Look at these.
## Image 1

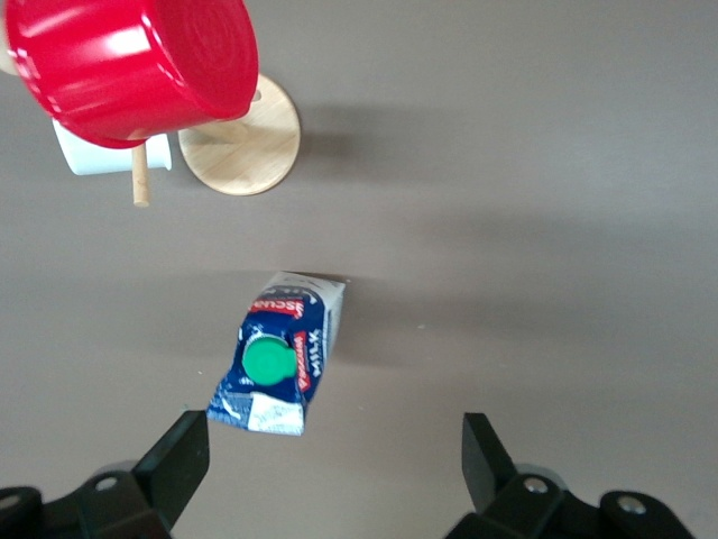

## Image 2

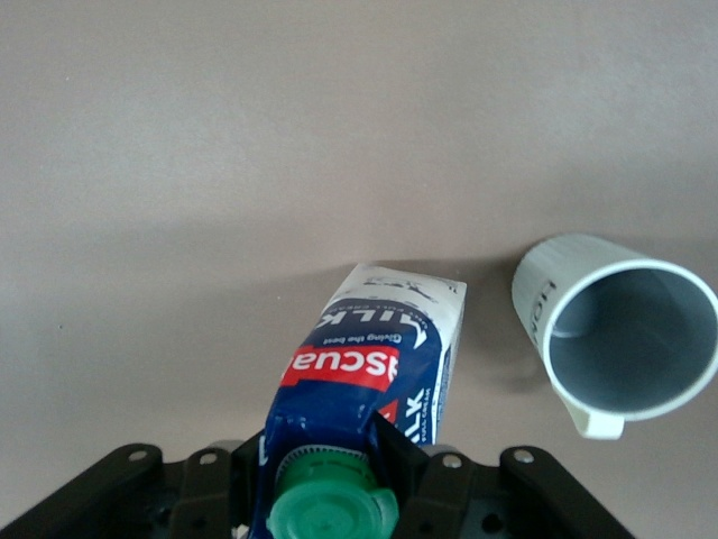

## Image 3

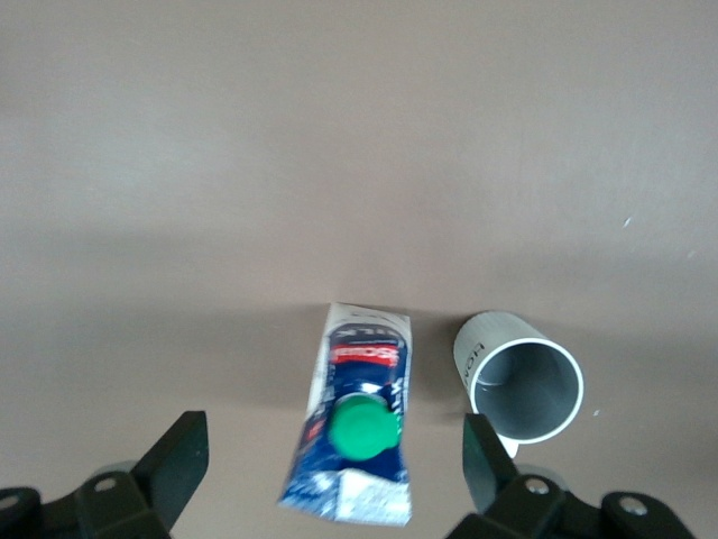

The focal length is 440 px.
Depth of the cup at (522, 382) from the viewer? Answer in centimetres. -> 39.4
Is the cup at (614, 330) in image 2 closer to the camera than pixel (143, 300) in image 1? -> yes
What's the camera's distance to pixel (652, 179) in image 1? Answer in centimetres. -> 44.8
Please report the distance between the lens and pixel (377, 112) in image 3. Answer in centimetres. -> 38.4
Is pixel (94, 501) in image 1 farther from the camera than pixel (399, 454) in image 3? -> no
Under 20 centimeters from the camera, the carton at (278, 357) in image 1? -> no
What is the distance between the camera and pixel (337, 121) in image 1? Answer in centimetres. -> 44.8
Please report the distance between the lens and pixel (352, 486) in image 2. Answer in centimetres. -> 11.1
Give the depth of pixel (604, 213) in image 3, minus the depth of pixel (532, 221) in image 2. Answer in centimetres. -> 9.6
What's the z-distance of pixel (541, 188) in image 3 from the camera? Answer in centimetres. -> 38.7
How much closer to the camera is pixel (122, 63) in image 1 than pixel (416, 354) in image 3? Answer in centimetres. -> 25.9
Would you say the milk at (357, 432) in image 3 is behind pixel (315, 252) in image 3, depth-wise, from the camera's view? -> no
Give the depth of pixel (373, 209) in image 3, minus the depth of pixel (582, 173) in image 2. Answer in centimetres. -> 11.6
